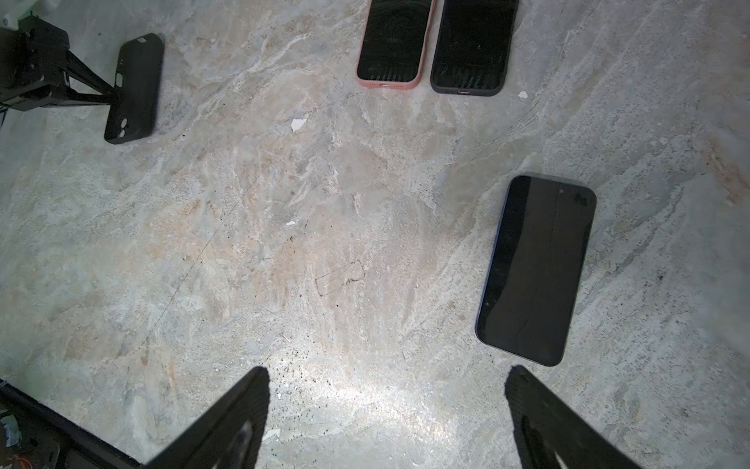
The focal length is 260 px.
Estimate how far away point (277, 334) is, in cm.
28.3
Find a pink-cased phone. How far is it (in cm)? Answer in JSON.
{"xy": [393, 40], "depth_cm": 29.1}
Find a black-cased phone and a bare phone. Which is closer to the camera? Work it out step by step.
Black-cased phone: pixel (473, 44), depth: about 27.1 cm
Bare phone: pixel (535, 270), depth: about 23.0 cm
Compare the depths: 23.0 < 27.1
Closer: bare phone
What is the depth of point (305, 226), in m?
0.293
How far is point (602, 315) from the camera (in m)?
0.222
